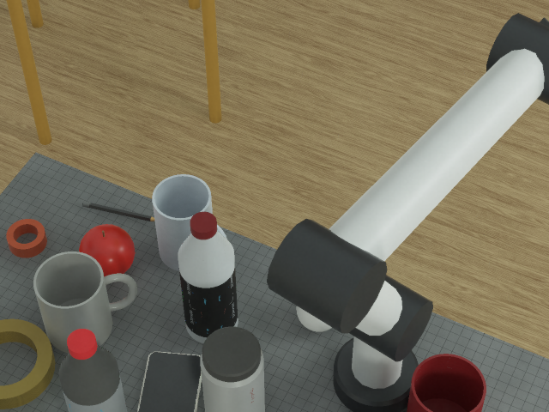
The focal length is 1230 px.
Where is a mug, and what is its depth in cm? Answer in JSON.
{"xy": [73, 288], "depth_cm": 152.5}
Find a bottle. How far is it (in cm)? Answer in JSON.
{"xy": [207, 278], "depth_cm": 139.5}
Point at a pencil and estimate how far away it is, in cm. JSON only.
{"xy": [117, 211], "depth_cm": 162.6}
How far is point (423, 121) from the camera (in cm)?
274.8
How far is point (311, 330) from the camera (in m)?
1.494
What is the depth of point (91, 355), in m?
1.278
